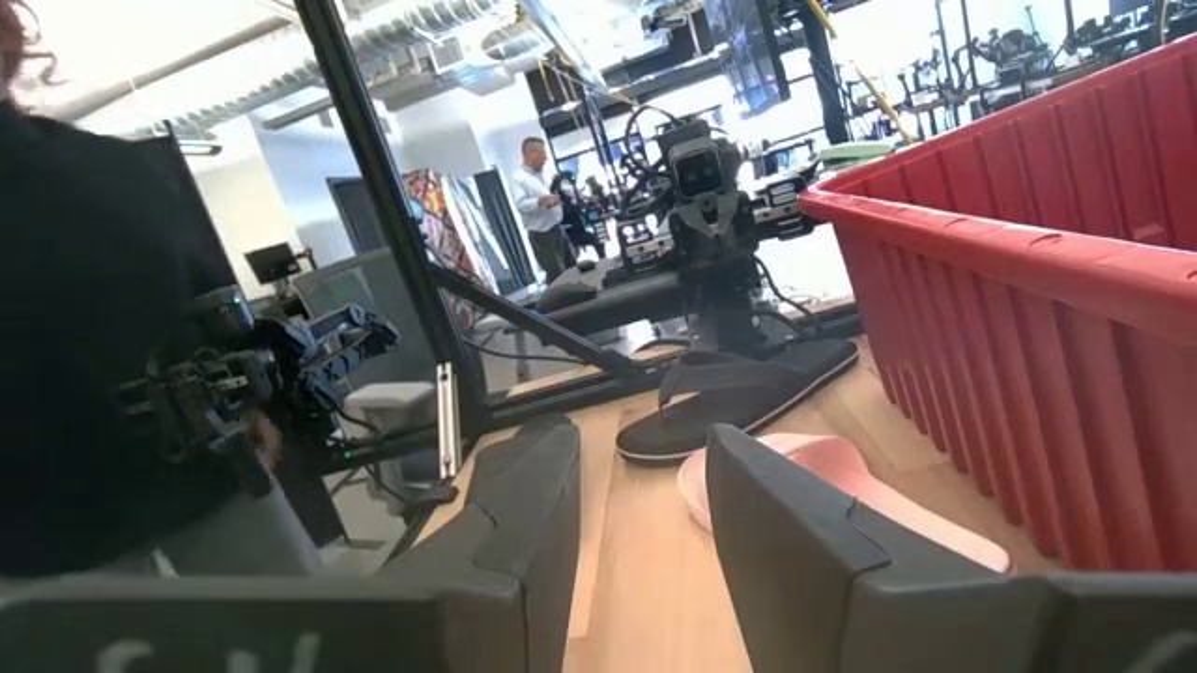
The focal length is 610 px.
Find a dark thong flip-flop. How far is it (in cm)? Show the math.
Location: (750, 389)
Endpoints: (622, 432), (845, 341)
Apparent span = √((845 - 622)² + (432 - 341)²) = 241 px
Physical span ≈ 27.2 cm
Distance from the camera = focal length × physical span / apparent span = 610 × 27.2 / 241 = 68.8 cm
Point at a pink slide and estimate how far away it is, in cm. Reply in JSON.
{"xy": [829, 457], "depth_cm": 39.7}
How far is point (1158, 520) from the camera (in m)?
0.208
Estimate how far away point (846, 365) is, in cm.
64.2
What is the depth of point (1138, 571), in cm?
23.3
